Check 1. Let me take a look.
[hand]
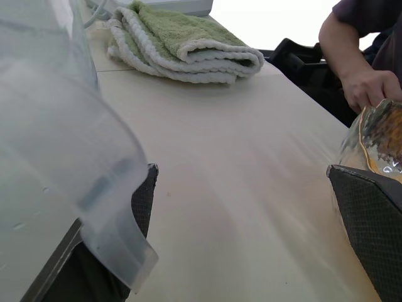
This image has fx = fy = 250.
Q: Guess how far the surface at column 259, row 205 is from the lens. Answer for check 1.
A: 16.8cm
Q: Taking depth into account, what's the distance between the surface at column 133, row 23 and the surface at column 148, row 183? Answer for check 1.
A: 23.3cm
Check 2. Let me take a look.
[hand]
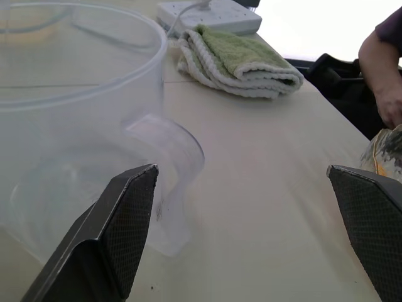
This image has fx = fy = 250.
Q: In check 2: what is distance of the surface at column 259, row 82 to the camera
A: 29.9cm
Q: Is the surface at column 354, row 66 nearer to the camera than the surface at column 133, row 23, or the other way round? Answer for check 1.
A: the surface at column 133, row 23
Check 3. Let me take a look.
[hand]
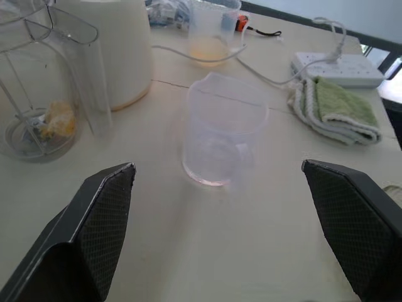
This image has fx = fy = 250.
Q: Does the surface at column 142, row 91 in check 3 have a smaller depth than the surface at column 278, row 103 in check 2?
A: no
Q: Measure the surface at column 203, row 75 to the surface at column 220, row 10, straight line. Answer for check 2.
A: 21.1cm
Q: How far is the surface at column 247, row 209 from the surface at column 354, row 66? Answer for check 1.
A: 52.2cm
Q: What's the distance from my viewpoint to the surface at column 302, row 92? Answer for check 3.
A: 46.2cm
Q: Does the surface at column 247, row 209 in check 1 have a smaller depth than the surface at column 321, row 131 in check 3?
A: yes
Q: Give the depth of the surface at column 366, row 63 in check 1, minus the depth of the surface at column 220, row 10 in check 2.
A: 8.9cm
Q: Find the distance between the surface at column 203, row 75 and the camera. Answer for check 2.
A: 29.5cm
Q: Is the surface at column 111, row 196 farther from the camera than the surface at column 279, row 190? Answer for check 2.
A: no
